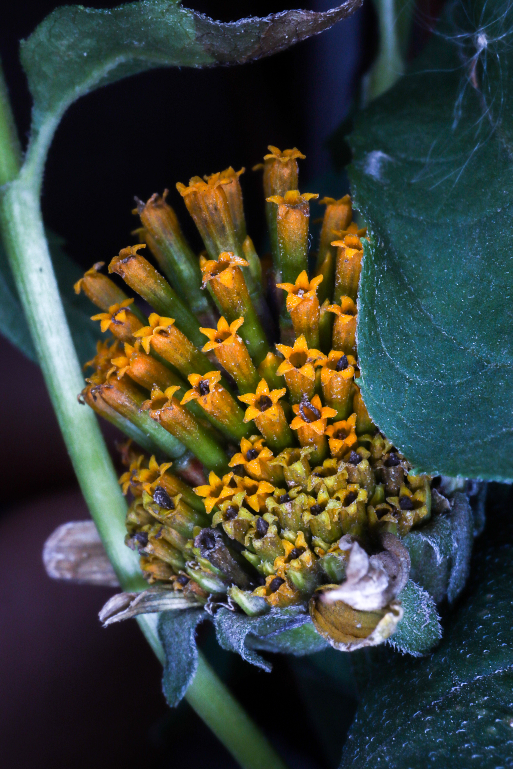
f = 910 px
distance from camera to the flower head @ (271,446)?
The distance from the camera to the flower head @ (271,446) is 3 inches.

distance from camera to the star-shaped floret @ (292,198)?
The distance from the camera to the star-shaped floret @ (292,198) is 3 inches.

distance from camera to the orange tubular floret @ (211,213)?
The distance from the camera to the orange tubular floret @ (211,213) is 3 inches.

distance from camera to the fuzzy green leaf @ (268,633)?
The distance from the camera to the fuzzy green leaf @ (268,633) is 3 inches.

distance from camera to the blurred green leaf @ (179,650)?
The distance from the camera to the blurred green leaf @ (179,650) is 3 inches.

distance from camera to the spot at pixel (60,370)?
The distance from the camera to the spot at pixel (60,370) is 3 inches.

